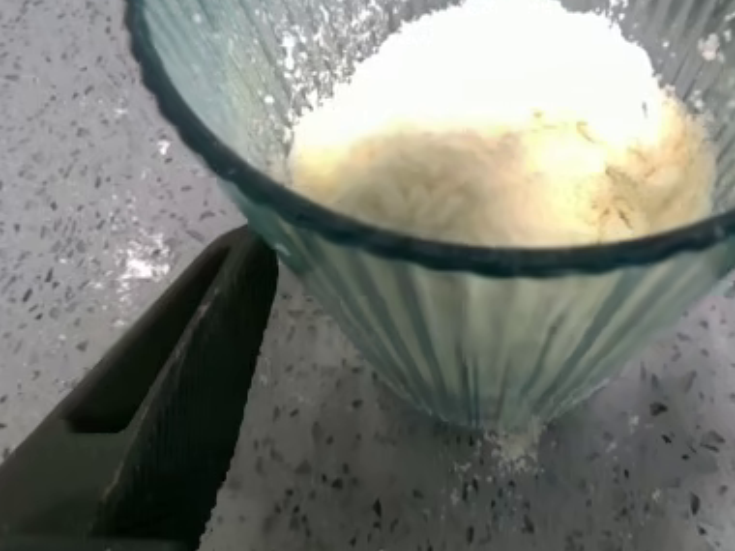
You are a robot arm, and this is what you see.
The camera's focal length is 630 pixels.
pixel (78, 522) depth (centimeters) ... 7.0
true distance pixel (708, 356) to pixel (650, 381) (centimeters) ... 1.7
depth of pixel (368, 476) (centimeters) ... 14.8
